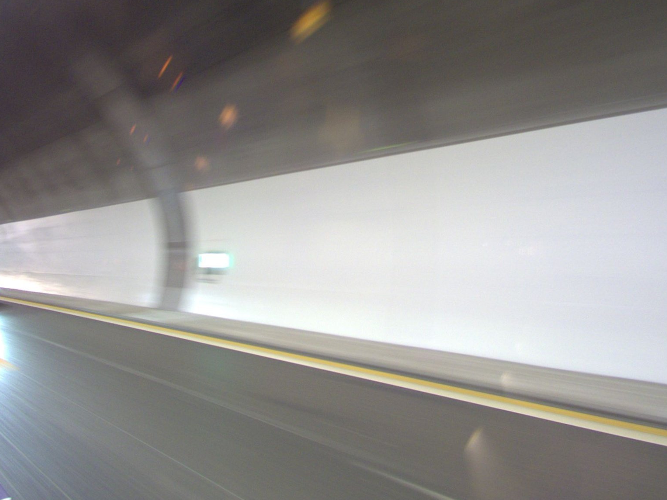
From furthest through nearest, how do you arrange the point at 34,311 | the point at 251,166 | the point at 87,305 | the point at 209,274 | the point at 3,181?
1. the point at 3,181
2. the point at 87,305
3. the point at 34,311
4. the point at 209,274
5. the point at 251,166

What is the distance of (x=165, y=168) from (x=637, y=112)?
31.3ft

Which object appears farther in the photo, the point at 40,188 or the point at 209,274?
the point at 40,188

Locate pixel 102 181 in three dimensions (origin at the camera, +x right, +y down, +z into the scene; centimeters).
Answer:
(-708, -203, 1286)

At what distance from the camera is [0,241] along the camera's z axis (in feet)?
68.7

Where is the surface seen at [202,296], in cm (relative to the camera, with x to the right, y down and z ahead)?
(-322, 110, 1042)

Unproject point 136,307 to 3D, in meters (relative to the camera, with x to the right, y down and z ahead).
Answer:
(-5.67, 1.60, 12.16)

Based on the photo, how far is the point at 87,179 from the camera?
13.4 m

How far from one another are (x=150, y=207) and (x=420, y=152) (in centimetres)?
828

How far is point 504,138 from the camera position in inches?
236

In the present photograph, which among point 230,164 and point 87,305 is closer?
point 230,164

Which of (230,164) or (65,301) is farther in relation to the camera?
(65,301)

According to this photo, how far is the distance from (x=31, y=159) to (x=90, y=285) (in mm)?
4786

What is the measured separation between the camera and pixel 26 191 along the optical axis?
16.5 m

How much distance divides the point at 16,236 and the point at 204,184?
49.1ft

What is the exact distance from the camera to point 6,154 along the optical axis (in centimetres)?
1521

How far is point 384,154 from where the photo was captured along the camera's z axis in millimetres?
7129

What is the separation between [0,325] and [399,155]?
915 centimetres

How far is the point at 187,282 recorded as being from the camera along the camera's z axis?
11.0 meters

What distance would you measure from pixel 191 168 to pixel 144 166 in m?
1.88

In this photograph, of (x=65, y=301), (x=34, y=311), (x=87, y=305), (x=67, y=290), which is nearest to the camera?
(x=34, y=311)

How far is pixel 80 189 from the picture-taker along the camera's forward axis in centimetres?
1398

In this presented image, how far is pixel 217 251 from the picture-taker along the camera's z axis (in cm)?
1026
